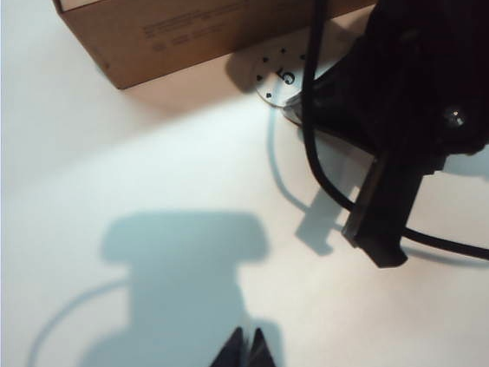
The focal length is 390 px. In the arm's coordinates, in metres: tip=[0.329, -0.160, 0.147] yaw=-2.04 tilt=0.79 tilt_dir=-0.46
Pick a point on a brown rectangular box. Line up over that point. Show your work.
Brown rectangular box: at (151, 31)
Going straight down, the gripper lands at: (266, 321)
Error right in the image: about -0.062 m
Error up in the image: about 0.141 m
Image right, in the arm's axes = (cos(yaw), sin(yaw)) = (cos(-2.04), sin(-2.04)) = (-0.452, -0.892)
Image up, in the arm's axes = (-sin(yaw), cos(yaw)) = (0.892, -0.452)
Move = error right * image right + error up * image up = -0.062 * (-0.452, -0.892) + 0.141 * (0.892, -0.452) = (0.154, -0.008) m
Goal = tip + move = (0.329, -0.160) + (0.154, -0.008) = (0.483, -0.168) m
Distance to move = sqrt(0.154^2 + (-0.008)^2) = 0.154 m
Already lined up (within 0.02 m)? 0.154 >= 0.02, so no
